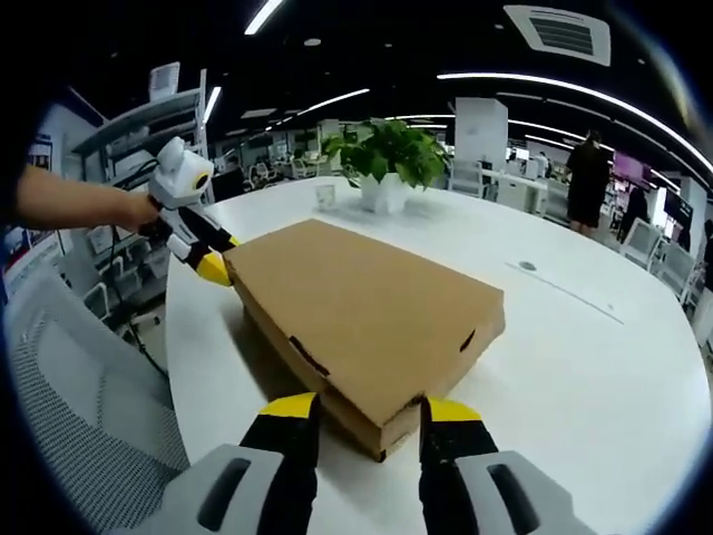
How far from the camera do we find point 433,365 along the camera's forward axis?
114 mm

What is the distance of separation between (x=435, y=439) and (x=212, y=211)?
1347 millimetres

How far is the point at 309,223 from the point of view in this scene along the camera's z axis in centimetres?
32.3

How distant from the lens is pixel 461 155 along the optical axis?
4.585m

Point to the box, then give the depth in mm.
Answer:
(368, 307), 158 mm

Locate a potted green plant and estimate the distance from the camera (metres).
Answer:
(390, 156), 0.560 metres

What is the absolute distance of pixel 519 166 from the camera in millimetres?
3889

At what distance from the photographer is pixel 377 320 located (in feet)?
0.478

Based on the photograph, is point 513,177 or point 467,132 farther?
point 467,132

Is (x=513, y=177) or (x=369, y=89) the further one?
(x=369, y=89)

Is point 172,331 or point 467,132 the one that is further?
point 467,132

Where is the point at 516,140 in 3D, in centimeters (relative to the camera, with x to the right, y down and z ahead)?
(393.2, -384.0, 440.9)

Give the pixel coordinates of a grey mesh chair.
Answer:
(78, 412)

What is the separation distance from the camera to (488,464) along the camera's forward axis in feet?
0.164

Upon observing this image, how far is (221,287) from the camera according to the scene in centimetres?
36.9

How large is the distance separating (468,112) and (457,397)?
601.3cm

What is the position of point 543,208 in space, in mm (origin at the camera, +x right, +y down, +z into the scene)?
(2245, -991, 2277)

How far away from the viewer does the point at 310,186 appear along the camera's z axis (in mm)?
1282

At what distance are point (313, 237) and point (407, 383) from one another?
0.708 feet

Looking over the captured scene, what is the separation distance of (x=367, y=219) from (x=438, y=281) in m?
0.517
